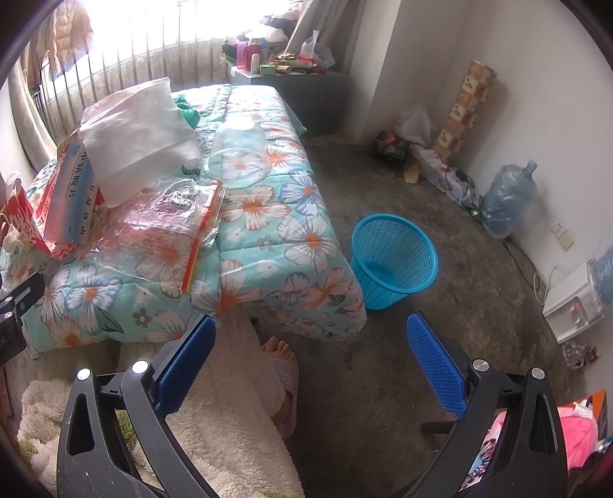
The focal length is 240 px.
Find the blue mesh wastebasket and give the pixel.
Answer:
(394, 261)

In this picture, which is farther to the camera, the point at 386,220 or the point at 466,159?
the point at 466,159

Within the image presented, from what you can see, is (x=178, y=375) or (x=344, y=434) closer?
(x=178, y=375)

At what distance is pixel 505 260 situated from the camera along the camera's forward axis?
0.965m

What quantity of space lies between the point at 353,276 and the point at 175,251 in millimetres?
199

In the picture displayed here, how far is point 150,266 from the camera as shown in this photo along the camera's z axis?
0.172 meters

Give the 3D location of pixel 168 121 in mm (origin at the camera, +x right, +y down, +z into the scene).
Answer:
(-187, -169, 227)

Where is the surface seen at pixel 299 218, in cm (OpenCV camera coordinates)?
(-1.5, -3.5, 24.2)

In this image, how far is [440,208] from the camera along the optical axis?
3.558 feet

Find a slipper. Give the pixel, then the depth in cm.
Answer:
(285, 377), 51.0 cm

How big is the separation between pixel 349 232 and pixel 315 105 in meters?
0.762

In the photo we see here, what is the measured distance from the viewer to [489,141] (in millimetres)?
1030

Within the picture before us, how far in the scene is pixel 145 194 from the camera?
20.1cm

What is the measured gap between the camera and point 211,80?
1.671 m

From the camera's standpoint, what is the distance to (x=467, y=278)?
2.799ft

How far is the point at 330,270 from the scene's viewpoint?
0.235 metres

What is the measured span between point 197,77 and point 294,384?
2.489 metres

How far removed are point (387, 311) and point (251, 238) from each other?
0.629 metres

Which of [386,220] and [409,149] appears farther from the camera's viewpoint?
[409,149]
